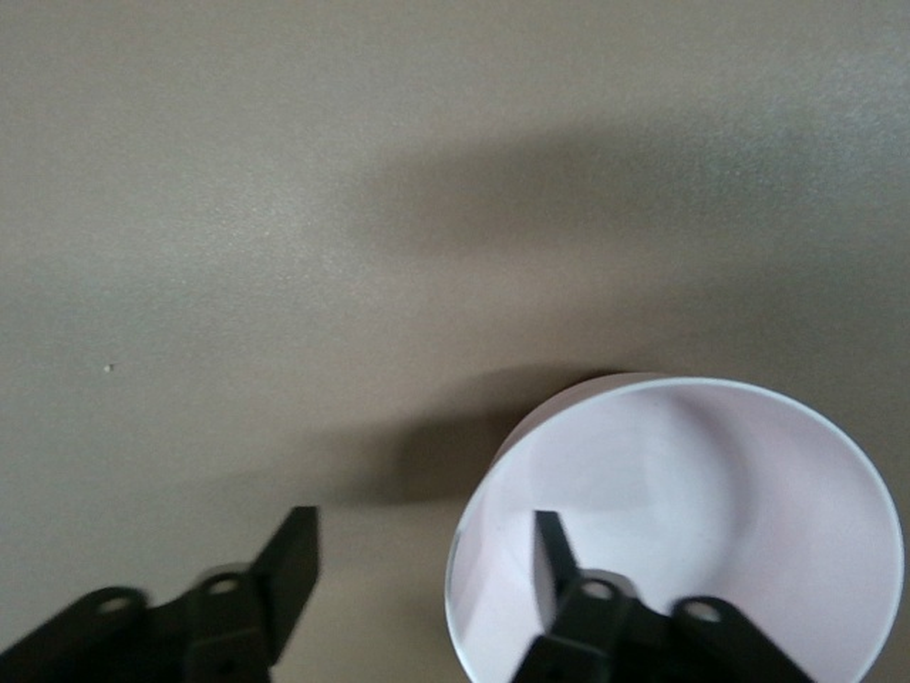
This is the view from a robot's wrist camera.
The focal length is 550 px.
Prompt: Estimate the left/right move needed to align the gripper with the white bowl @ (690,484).
Response: Right 82 millimeters

Prompt: in gripper frame, up/down to the white bowl?
Response: Up 19 millimeters

Prompt: How far in the gripper's pointing direction does the white bowl lie beyond the fingertips?
Response: 9 millimeters

